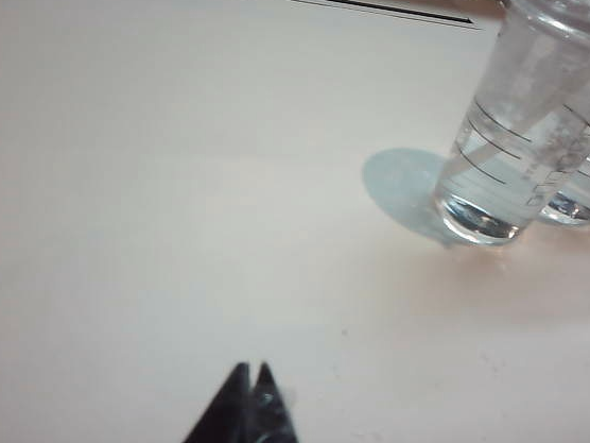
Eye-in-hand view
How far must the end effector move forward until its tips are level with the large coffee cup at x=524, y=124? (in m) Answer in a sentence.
The fingertips would come level with the large coffee cup at x=524, y=124 after a forward move of 0.164m.
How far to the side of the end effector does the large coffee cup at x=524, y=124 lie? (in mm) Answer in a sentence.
The left/right displacement of the large coffee cup at x=524, y=124 relative to the tool tip is 120mm right.
